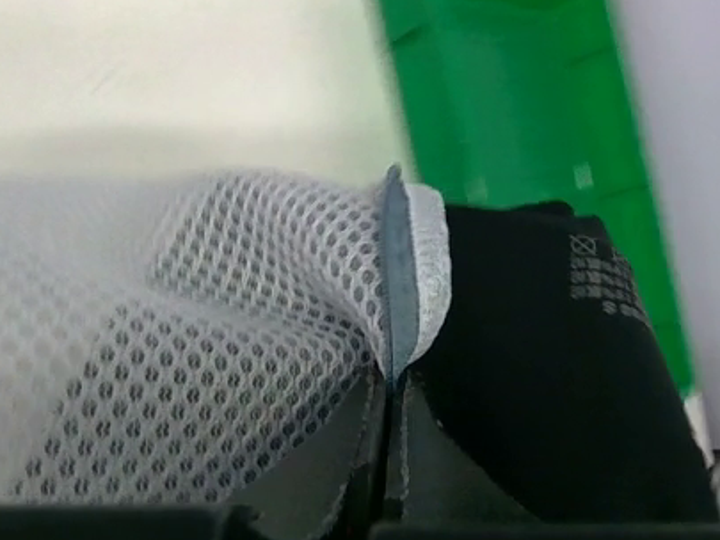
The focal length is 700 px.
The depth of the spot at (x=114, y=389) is 14.4cm.
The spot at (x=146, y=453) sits 14.2cm from the camera.
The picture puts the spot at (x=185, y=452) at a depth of 14.2cm.
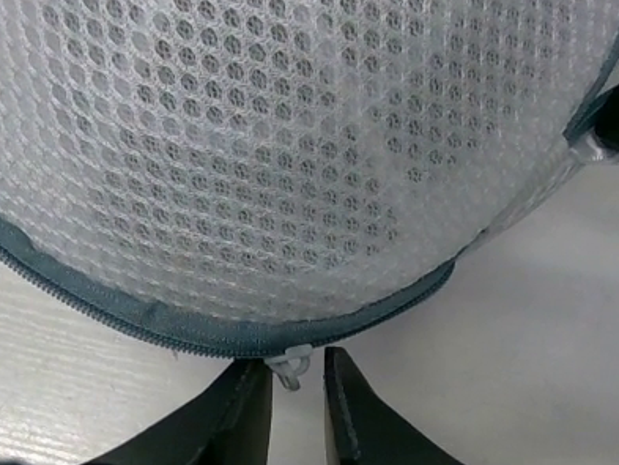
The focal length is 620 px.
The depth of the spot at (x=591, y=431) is 26.0cm.
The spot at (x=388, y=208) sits 11.9cm from the camera.
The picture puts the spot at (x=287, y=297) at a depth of 12.5cm.
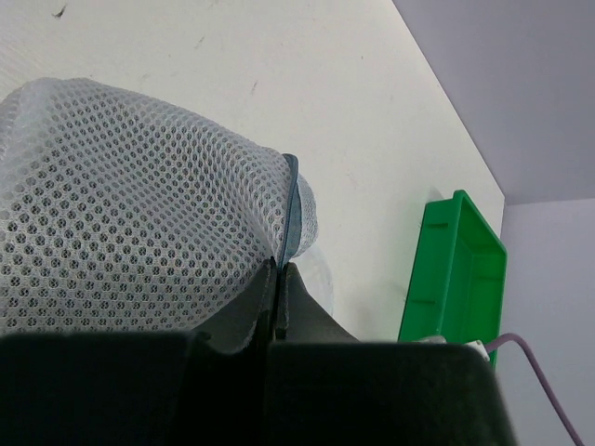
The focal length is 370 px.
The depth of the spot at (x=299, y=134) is 40.1cm.
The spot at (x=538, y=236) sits 85.7cm from the camera.
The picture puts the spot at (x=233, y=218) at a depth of 15.9cm.
